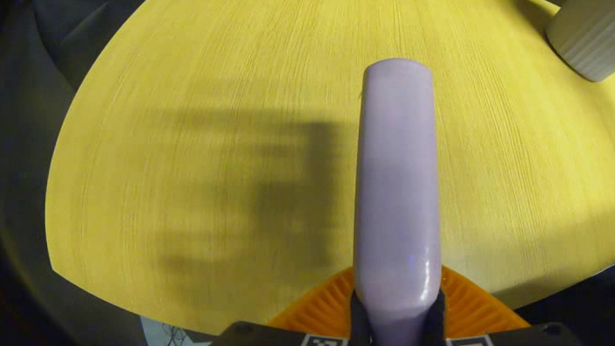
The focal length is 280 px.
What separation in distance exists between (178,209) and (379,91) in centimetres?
20.0

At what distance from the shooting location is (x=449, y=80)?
0.900ft

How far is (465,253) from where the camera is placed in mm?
212

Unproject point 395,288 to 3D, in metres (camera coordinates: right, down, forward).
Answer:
(0.031, 0.053, 0.098)

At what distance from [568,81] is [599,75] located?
0.099 meters

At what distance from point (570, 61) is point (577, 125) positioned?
17.0 centimetres

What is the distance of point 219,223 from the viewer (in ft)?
0.739

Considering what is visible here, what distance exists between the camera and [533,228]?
0.214 m

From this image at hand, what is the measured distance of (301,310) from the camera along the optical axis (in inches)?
3.99

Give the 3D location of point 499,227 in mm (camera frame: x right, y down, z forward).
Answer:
(179, 66, 218)

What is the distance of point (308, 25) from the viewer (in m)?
0.300

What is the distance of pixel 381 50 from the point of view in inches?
11.33

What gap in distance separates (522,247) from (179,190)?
0.331m

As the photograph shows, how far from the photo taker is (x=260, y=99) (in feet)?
0.868

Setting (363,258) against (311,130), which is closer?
(363,258)

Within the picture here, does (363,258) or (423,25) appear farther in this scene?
(423,25)

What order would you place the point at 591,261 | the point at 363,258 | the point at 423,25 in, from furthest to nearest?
the point at 423,25
the point at 591,261
the point at 363,258

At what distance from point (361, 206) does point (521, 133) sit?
10.66 inches

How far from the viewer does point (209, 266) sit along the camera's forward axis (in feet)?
0.697

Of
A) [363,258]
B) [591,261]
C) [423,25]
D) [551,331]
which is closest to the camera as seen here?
[551,331]

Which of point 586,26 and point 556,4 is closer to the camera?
point 586,26

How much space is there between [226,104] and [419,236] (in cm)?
22.8

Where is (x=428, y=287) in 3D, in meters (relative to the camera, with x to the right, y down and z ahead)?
(0.044, 0.053, 0.095)
